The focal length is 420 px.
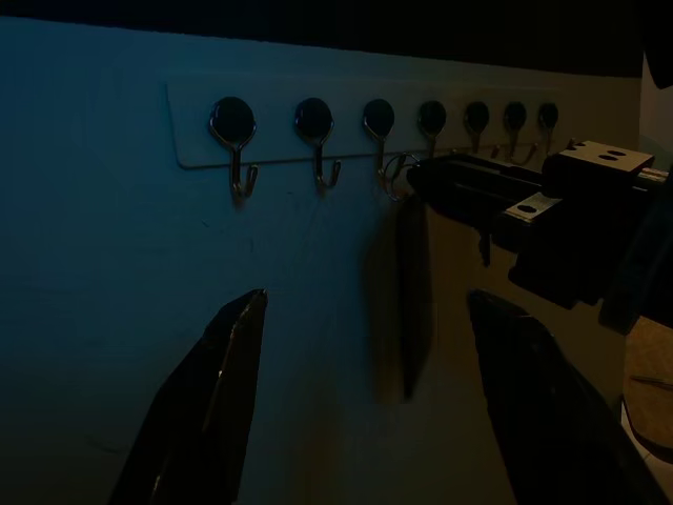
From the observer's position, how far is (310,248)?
23.2 centimetres

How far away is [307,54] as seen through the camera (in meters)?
0.218

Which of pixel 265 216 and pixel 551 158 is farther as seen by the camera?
pixel 265 216

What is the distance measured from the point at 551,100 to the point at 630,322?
0.241 meters

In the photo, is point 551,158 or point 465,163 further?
point 465,163

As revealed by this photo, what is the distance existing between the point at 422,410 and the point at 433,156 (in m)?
0.173

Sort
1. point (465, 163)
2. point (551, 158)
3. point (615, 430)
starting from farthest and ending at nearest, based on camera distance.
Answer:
point (465, 163) > point (551, 158) > point (615, 430)

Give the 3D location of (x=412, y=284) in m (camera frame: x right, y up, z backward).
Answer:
(0.047, -0.020, -0.262)

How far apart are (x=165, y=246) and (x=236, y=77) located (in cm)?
8.6

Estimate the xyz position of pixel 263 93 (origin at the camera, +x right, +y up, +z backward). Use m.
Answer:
(-0.036, 0.078, -0.206)

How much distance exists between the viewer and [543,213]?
0.157m

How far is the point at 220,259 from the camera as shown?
202 mm

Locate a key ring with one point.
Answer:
(396, 173)

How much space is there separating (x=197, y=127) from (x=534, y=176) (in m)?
0.156

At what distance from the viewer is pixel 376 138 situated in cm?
24.7

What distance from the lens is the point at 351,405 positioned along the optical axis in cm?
25.8

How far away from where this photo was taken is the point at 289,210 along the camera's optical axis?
222 millimetres

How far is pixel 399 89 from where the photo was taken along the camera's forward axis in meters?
0.255
